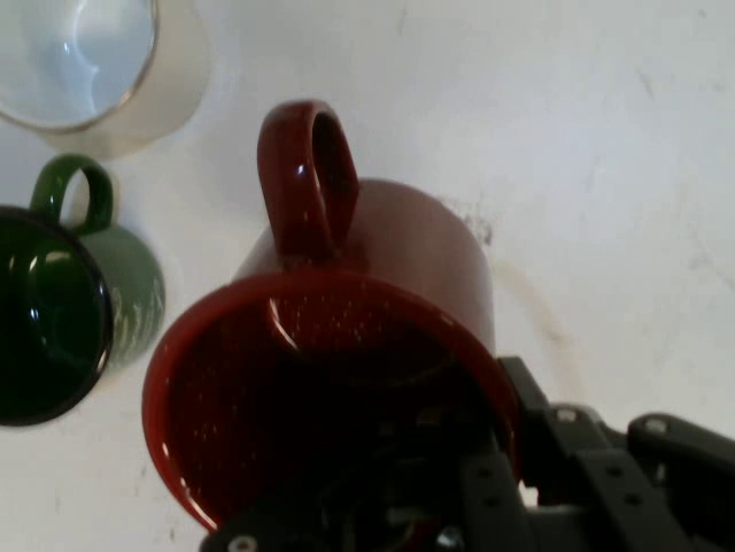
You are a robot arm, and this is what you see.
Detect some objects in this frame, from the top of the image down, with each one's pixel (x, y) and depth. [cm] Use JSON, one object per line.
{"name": "white mug", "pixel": [106, 70], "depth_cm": 35.4}
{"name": "green mug", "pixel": [89, 298], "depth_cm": 35.7}

